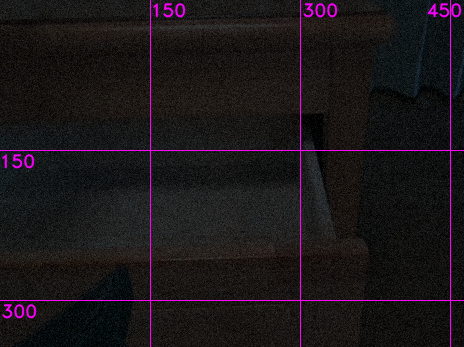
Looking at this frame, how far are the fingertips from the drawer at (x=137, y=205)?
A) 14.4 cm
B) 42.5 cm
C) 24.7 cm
B) 42.5 cm
